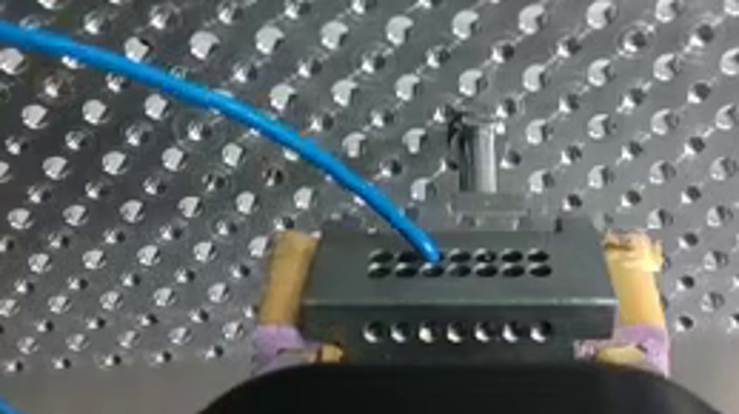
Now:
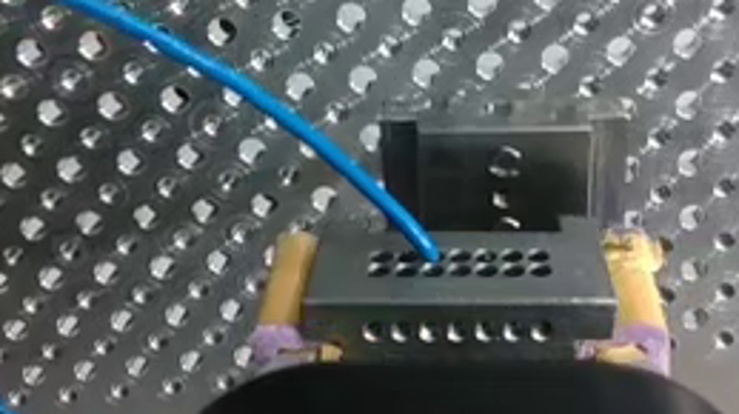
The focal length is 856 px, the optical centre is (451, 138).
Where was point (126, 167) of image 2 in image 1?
[112, 167]
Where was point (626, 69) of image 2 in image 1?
[603, 89]
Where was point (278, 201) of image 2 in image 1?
[261, 199]
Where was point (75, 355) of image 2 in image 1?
[67, 329]
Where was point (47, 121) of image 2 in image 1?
[31, 124]
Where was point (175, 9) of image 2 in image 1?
[157, 23]
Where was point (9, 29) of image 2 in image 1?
out of view
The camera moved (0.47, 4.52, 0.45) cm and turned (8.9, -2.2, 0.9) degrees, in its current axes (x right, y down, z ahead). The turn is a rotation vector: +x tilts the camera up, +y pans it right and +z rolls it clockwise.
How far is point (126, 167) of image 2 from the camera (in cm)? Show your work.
In image 1: (112, 167)
Lens distortion: small
Without the rotation = (112, 167) rotated by (-8.9, 2.2, -0.9) degrees = (145, 306)
Parallax in y = 306 - 167 = 139 px
Pixels from centre = 306 - 138 = 168 px
Depth = (focal length * move down - pixels from centre * move ahead) / parallax = (856 * 4.52 - 168 * 0.45) / 139 = (3869.12 - 75.6) / 139 = 3793.52 / 139 = 27.3 cm
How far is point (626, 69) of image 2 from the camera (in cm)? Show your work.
In image 1: (603, 89)
Lens distortion: small
Without the rotation = (603, 89) rotated by (-8.9, 2.2, -0.9) degrees = (638, 220)
Parallax in y = 220 - 69 = 151 px
Pixels from centre = 220 - 138 = 82 px
Depth = (focal length * move down - pixels from centre * move ahead) / parallax = (856 * 4.52 - 82 * 0.45) / 151 = (3869.12 - 36.9) / 151 = 3832.22 / 151 = 25.4 cm
